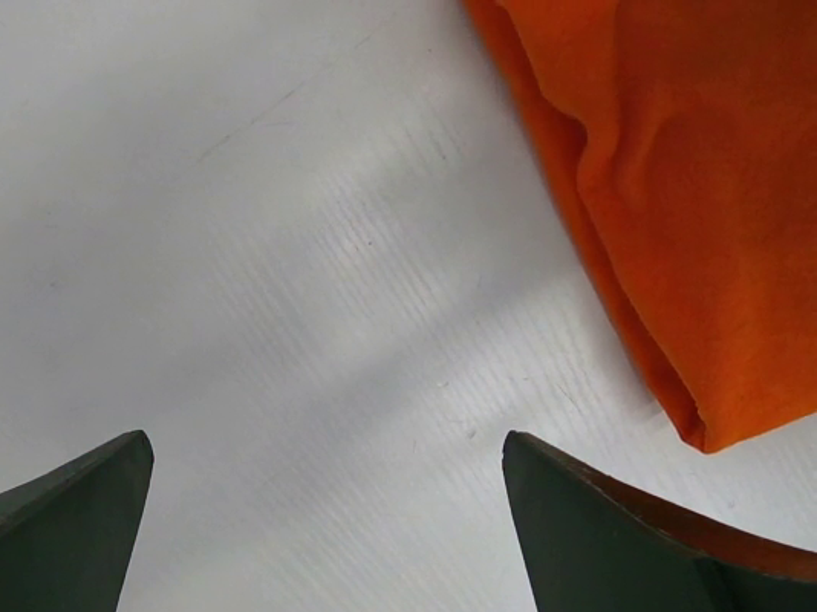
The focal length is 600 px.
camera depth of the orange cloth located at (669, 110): 18 cm.
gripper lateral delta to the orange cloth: 11 cm to the right.
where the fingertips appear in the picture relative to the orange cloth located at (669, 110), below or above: Below.
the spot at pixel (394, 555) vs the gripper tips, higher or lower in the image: Lower.
